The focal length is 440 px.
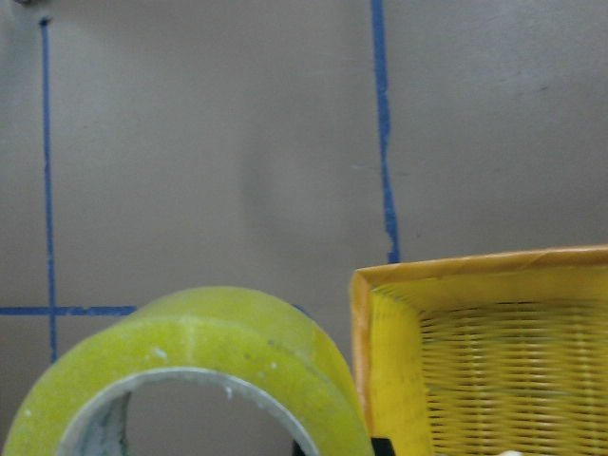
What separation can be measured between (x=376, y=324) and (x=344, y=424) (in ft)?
0.634

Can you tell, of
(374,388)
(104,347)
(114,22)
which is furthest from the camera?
(114,22)

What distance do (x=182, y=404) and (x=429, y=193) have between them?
1.033 feet

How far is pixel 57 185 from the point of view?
1.750ft

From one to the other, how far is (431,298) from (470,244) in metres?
0.057

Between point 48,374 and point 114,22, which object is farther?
point 114,22

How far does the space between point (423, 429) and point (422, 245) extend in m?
0.136

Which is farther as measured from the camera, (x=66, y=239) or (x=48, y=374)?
(x=66, y=239)

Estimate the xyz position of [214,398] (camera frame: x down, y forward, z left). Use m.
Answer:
(0.166, 0.424, 0.088)

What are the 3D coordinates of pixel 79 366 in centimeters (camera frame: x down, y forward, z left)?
(3.4, 10.7, 5.5)

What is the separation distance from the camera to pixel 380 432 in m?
0.284

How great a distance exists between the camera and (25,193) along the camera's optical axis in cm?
55.8

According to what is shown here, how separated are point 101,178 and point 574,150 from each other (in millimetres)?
464

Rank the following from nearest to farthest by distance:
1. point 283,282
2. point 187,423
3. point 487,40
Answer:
point 487,40 < point 283,282 < point 187,423

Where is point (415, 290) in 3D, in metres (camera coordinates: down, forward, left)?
(0.043, 0.299, -0.075)

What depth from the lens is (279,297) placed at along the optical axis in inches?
15.71

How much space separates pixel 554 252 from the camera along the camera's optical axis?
0.248 metres

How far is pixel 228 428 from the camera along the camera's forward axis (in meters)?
0.416

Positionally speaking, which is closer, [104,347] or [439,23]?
[104,347]

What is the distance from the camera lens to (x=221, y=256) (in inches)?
16.84

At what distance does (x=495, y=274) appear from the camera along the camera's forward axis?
0.890ft

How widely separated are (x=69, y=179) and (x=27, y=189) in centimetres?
8.1

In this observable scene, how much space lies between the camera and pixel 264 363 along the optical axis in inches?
4.22
